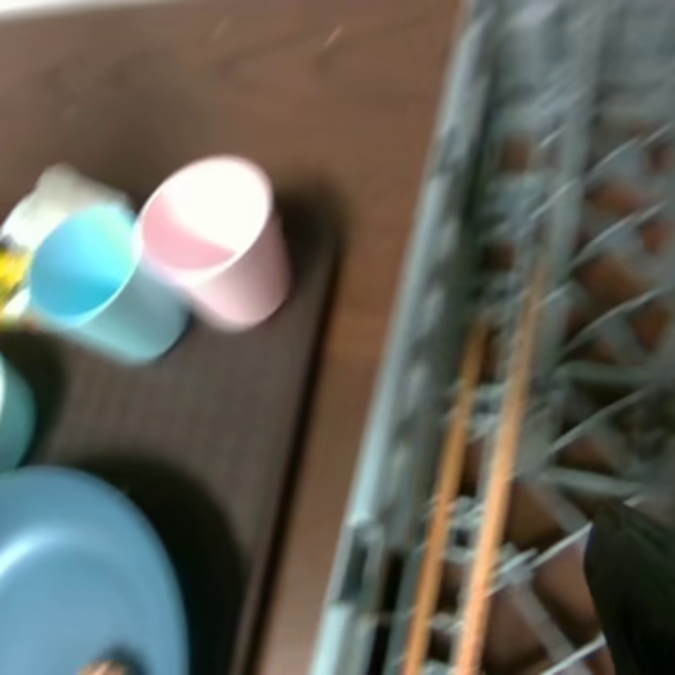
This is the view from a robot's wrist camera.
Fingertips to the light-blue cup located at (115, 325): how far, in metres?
0.271 metres.
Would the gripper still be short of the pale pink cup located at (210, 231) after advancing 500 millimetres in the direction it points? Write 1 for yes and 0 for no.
0
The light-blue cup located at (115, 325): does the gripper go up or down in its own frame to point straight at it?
Down.
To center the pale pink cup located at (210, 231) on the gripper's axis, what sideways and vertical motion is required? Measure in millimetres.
42 millimetres left; 25 millimetres down.
